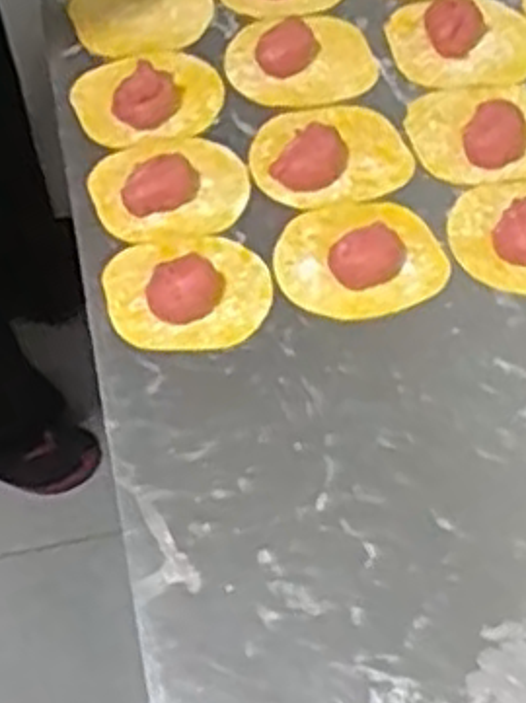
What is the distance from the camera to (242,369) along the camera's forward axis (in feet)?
1.898

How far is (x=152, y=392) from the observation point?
0.577 meters

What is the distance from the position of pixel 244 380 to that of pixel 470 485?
0.122 meters

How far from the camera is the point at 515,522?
53.3cm

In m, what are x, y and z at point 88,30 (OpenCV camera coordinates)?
(-0.110, -0.203, 0.717)

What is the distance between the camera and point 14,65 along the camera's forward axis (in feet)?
3.392

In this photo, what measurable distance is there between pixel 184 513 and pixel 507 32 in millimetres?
355

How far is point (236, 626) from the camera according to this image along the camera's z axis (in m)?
0.509

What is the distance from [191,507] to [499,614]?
0.489ft

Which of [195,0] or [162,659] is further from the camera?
[195,0]

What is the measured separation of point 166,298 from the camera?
1.945 feet

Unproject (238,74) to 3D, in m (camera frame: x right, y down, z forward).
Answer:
(-0.015, -0.164, 0.680)

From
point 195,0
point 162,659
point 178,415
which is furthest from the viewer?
point 195,0

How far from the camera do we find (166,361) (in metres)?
0.590

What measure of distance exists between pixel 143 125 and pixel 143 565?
265 millimetres

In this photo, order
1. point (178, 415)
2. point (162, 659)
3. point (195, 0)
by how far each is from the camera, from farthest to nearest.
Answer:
point (195, 0), point (178, 415), point (162, 659)

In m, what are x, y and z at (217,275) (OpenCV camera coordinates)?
(-0.025, -0.040, 0.602)

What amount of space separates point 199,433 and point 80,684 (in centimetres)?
85.9

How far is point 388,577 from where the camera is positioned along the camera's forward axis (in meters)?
0.520

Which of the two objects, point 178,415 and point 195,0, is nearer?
point 178,415

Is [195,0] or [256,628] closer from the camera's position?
[256,628]

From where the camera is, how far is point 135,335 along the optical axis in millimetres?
594

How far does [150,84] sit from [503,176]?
0.673 ft
